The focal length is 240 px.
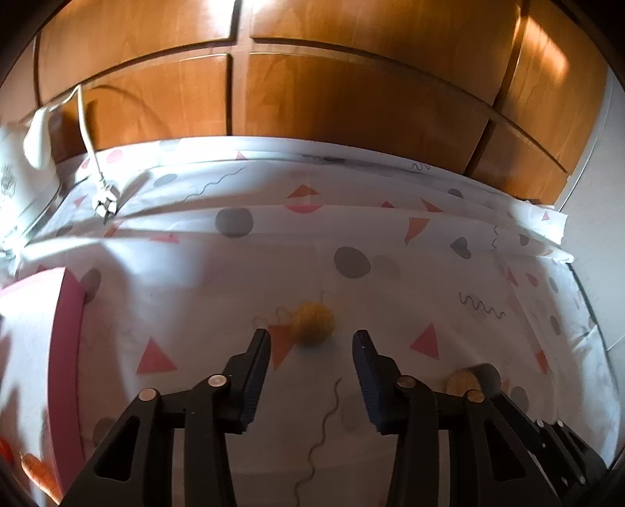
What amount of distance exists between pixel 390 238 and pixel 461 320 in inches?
3.87

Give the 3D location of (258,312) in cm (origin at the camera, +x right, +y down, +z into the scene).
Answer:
(-3.3, 2.6, 15.3)

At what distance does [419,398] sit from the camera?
0.219 ft

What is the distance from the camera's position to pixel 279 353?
13.9 centimetres

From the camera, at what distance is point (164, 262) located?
15.6 cm

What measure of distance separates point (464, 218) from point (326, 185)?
0.160 meters

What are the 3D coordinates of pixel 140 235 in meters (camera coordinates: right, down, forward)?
(-0.139, -0.030, 0.159)

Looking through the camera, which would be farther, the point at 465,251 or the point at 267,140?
the point at 267,140

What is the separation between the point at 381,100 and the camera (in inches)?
9.74

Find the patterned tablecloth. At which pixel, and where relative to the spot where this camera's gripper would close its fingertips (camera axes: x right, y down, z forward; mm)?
[390, 281], offset (65, -27, 56)

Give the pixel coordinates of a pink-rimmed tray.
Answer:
(66,351)

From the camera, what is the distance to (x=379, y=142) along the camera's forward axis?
295 mm

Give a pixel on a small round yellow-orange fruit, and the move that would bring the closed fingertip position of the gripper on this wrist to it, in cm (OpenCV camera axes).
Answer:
(313, 322), offset (0.2, -0.5, 0.7)

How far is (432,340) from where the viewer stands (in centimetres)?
15.8

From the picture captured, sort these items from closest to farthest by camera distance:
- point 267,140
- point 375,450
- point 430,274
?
point 375,450 < point 430,274 < point 267,140

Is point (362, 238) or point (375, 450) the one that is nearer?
point (375, 450)

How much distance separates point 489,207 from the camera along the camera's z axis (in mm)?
318

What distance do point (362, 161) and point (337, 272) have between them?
195mm

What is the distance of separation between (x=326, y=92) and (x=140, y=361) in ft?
1.089

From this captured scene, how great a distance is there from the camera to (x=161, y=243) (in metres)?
0.159
